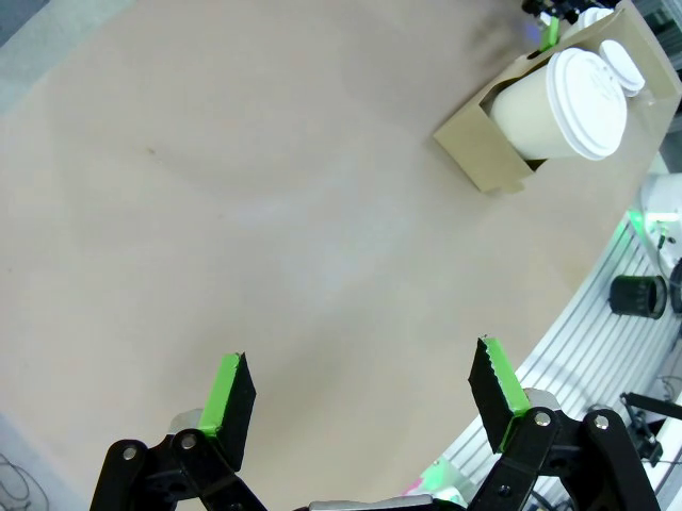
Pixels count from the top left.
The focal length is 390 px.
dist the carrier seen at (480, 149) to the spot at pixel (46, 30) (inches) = 20.0
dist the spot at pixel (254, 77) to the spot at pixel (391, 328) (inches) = 11.3
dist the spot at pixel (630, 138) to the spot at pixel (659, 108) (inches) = 6.6
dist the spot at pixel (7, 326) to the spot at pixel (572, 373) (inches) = 33.3
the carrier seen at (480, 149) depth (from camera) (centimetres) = 33.9
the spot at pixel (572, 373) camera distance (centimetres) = 60.5
